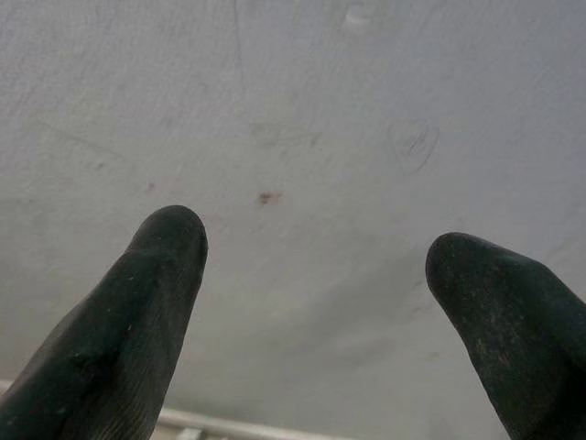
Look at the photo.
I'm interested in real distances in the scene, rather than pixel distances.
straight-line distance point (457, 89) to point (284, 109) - 100 mm
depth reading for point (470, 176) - 245 mm
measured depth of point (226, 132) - 247 mm
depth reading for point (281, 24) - 198 mm
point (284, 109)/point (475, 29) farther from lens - Point (284, 109)
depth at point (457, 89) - 209 mm
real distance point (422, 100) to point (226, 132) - 123 mm
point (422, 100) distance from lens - 215 mm
